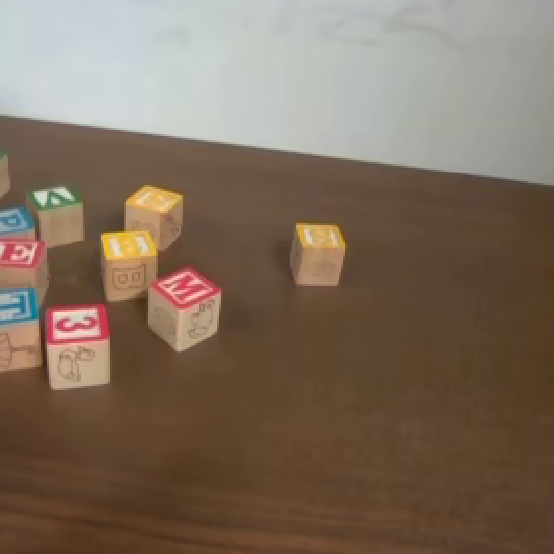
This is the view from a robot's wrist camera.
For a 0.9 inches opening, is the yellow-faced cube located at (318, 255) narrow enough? no
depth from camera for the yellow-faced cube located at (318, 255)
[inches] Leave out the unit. 16.6
